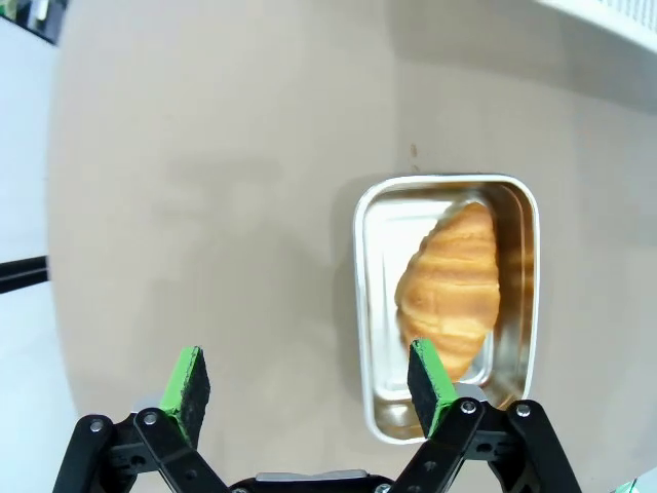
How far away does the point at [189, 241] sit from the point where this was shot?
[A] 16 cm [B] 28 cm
[B]
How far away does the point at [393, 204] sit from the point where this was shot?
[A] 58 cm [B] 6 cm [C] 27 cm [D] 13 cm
[C]
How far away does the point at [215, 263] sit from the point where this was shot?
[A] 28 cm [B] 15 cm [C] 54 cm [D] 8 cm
[A]
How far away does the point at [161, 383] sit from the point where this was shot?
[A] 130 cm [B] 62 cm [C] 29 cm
[C]
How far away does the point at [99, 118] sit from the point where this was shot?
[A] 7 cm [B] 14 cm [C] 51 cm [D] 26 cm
[D]
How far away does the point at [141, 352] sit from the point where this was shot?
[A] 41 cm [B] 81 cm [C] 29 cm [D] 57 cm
[C]
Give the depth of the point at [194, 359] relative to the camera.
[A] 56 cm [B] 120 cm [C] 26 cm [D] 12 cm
[D]
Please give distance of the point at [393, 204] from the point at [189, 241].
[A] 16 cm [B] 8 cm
[A]
